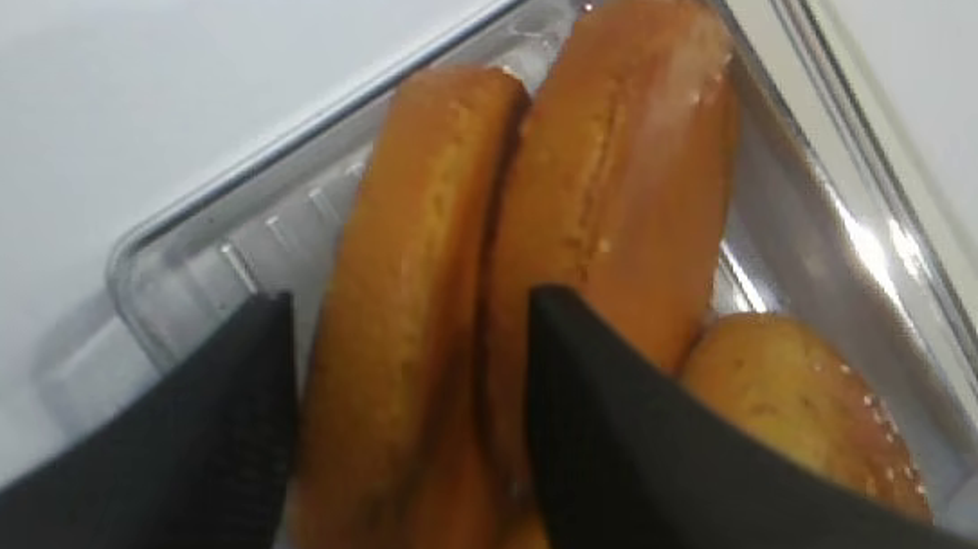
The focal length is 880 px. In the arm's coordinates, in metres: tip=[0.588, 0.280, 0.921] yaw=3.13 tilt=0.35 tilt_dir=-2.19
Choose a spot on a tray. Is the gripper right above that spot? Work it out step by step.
Tray: pixel (827, 245)
Spot straight below the gripper: (411, 386)
Error right in the image ≈ 0.114 m
Error up in the image ≈ 0.004 m
Image right, in the arm's axes = (cos(yaw), sin(yaw)) = (cos(3.13), sin(3.13)) = (-1.000, 0.012)
Image up, in the arm's axes = (-sin(yaw), cos(yaw)) = (-0.012, -1.000)
Move = error right * image right + error up * image up = 0.114 * (-1.000, 0.012) + 0.004 * (-0.012, -1.000) = (-0.114, -0.003) m
New position = tip + move = (0.588, 0.280) + (-0.114, -0.003) = (0.474, 0.277) m
Length of the move = sqrt((-0.114)^2 + (-0.003)^2) = 0.114 m
Lined up (within 0.02 m)? 0.114 >= 0.02, so no
